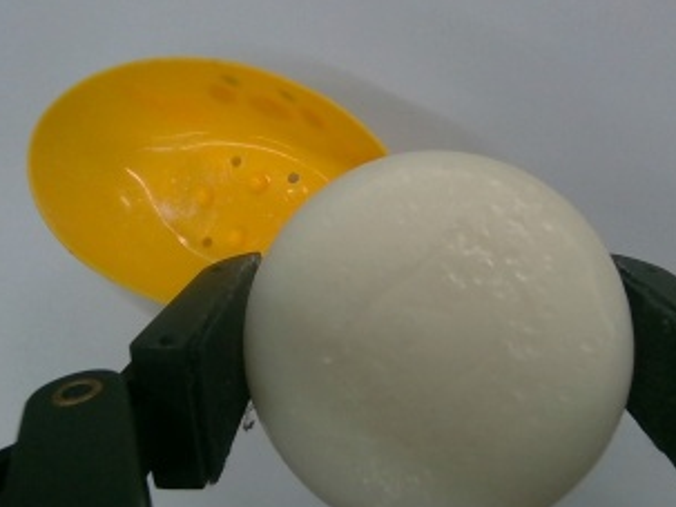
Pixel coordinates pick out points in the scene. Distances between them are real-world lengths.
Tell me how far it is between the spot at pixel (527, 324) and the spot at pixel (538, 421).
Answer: Close to 1.5 centimeters.
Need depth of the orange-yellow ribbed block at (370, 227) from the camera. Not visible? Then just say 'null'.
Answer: null
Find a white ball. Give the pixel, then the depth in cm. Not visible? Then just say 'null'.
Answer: (436, 336), 7.5 centimeters
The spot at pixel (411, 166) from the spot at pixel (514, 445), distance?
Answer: ~4.8 centimeters
